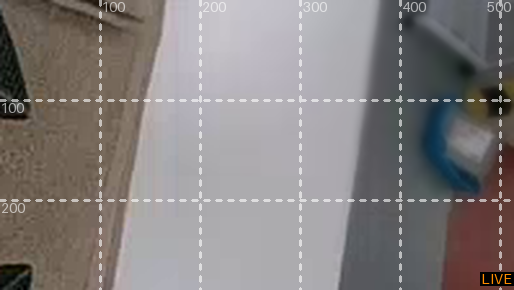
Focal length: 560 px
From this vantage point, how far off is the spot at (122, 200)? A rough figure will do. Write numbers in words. twenty-nine centimetres
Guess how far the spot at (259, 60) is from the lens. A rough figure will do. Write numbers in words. thirty-seven centimetres
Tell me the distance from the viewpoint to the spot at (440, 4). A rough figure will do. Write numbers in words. one hundred ninety-eight centimetres
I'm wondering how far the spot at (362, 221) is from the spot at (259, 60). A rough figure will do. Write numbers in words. one hundred forty-three centimetres
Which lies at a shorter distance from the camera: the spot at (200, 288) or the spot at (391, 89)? the spot at (200, 288)
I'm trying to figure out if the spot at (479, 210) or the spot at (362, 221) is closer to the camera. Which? the spot at (362, 221)
